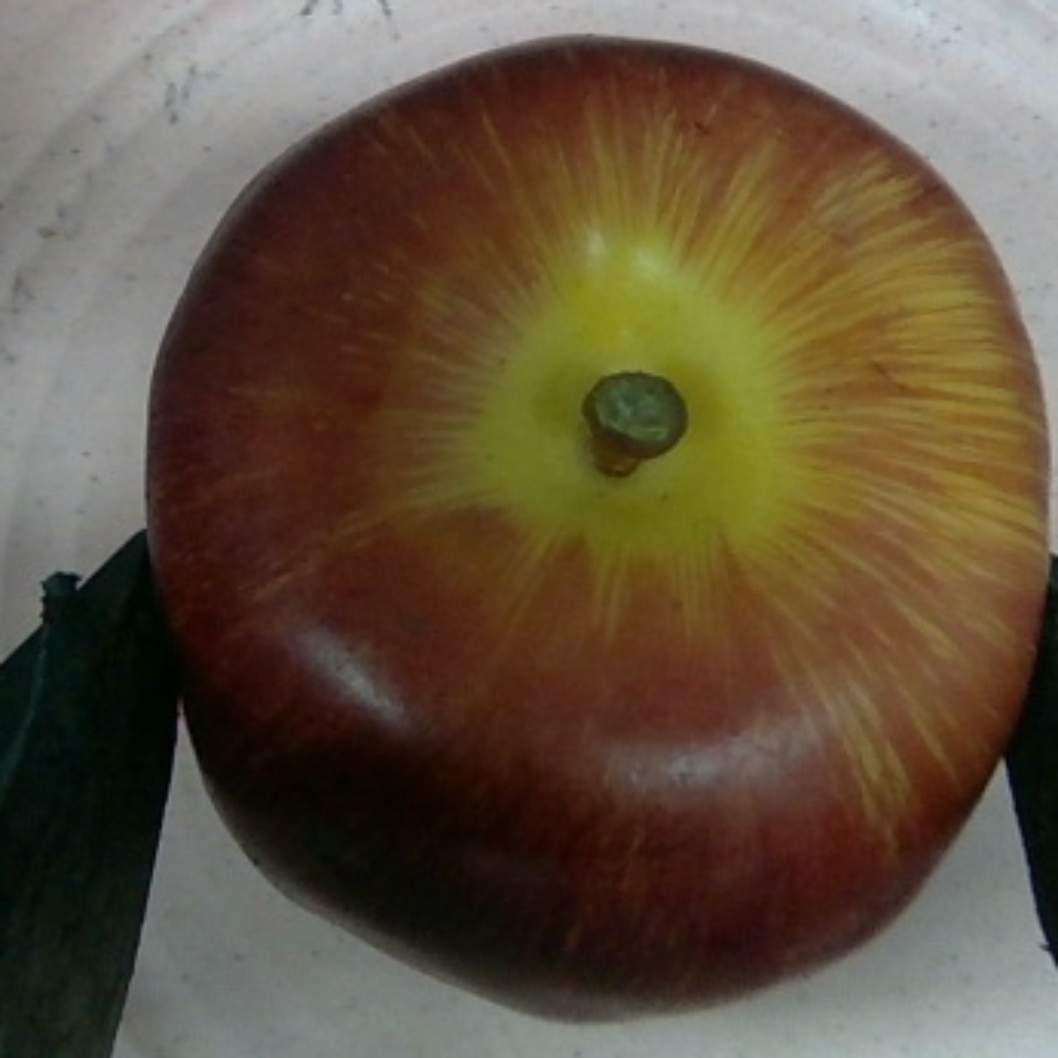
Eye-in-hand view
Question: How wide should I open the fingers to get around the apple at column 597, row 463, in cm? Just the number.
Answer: 6.3

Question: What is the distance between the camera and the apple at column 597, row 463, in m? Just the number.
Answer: 0.082

